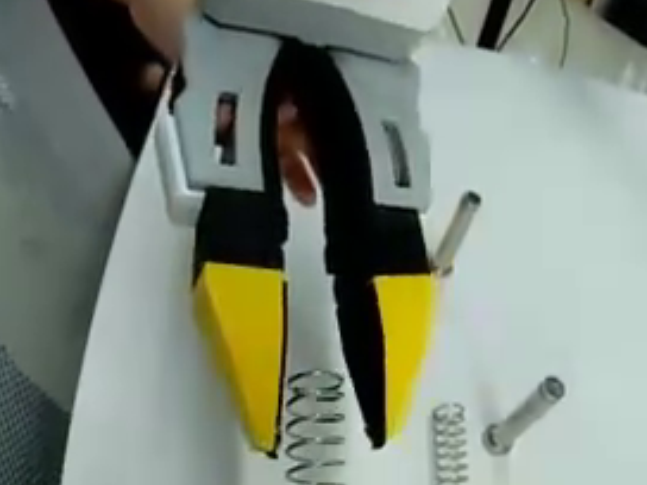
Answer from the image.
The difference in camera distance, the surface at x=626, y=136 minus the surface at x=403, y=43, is 34.5 cm.
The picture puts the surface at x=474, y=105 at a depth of 46.8 cm.
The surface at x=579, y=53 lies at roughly 317.0 cm from the camera.
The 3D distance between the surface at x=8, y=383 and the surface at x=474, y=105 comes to 44.8 cm.
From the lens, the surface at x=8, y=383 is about 20.2 cm away.
